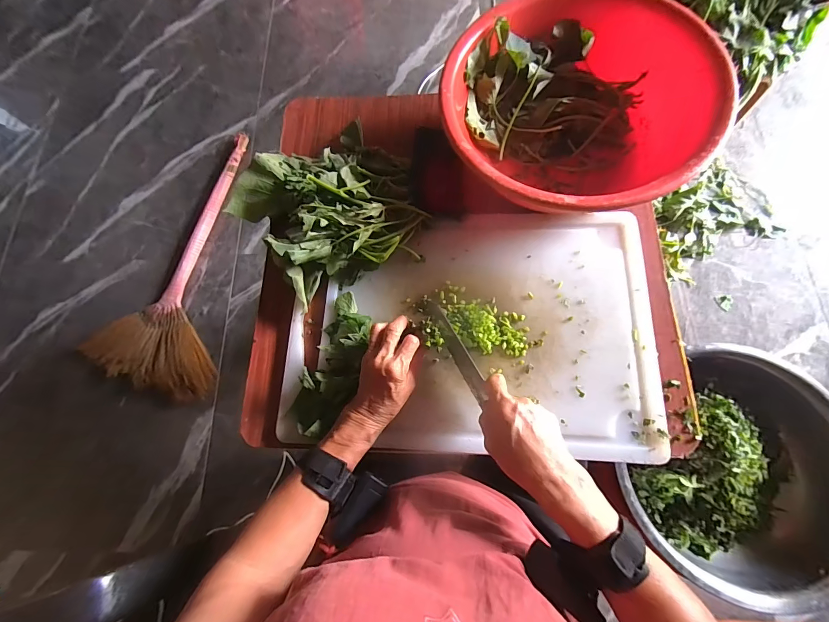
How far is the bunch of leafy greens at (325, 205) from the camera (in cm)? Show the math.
Endpoints: (264, 240), (408, 173)
True size ≈ 22.8 cm
Size in pixels = √((408 - 264)² + (240 - 173)²) = 159 px
Focal length ≈ 350 px
Depth = focal length × true size / size in pixels = 350 × 22.8 / 159 = 50.2 cm
